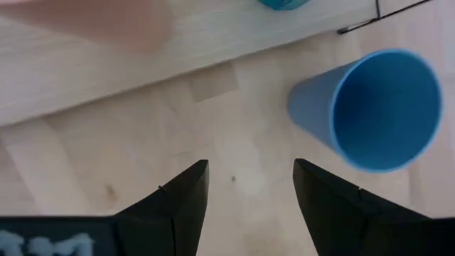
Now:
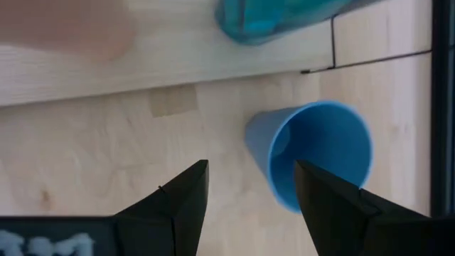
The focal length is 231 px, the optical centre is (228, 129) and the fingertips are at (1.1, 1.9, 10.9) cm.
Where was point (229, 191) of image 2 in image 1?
[279, 165]
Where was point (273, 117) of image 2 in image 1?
[322, 80]
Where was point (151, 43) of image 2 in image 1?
[188, 24]
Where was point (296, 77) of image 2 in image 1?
[334, 38]
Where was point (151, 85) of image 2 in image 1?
[190, 69]
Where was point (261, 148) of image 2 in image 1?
[315, 114]
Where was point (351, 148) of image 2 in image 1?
[415, 99]
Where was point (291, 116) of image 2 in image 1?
[349, 72]
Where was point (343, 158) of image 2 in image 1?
[405, 112]
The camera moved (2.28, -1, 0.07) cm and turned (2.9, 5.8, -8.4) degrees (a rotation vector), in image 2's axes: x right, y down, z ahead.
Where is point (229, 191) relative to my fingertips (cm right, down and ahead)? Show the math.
In image 1: (279, 165)
Lens distortion: small
Without the rotation = (279, 165) rotated by (-2.9, -5.8, 8.4) degrees = (249, 182)
Shift in x = 249 − 229 = 20 px
Pixels from centre = 249 − 228 = 21 px
Depth = (focal length × move right − pixels from centre × move ahead) ÷ shift = (231 × 2.28 − 21 × 0.07) ÷ 20 = (526.68 − 1.47) ÷ 20 = 525.21 ÷ 20 = 26.3 cm
Right of the camera = (x − centre x) × depth ÷ focal length = (229 − 228) × 26.3 ÷ 231 = 0.1 cm
Down from the camera = (y − centre y) × depth ÷ focal length = (191 − 129) × 26.3 ÷ 231 = 7.1 cm
From the fingertips = (right, down, depth) − fingertips = (0.1, 7.1, 26.3) − (1.1, 1.9, 10.9) = (-1.0, 5.2, 15.4) cm
Between the fingers? no
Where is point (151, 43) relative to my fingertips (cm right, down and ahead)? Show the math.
In image 1: (188, 24)
Lens distortion: small
Without the rotation = (188, 24) rotated by (-2.9, -5.8, 8.4) degrees = (180, 30)
Shift in x = 180 − 151 = 29 px
Pixels from centre = 180 − 228 = -48 px
Depth = (focal length × move right − pixels from centre × move ahead) ÷ shift = (231 × 2.28 − (-48) × 0.07) ÷ 29 = (526.68 − (-3.36)) ÷ 29 = 530.04 ÷ 29 = 18.3 cm
Right of the camera = (x − centre x) × depth ÷ focal length = (151 − 228) × 18.3 ÷ 231 = -6.1 cm
Down from the camera = (y − centre y) × depth ÷ focal length = (43 − 129) × 18.3 ÷ 231 = -6.8 cm
From the fingertips = (right, down, depth) − fingertips = (-6.1, -6.8, 18.3) − (1.1, 1.9, 10.9) = (-7.2, -8.7, 7.4) cm
Between the fingers? no
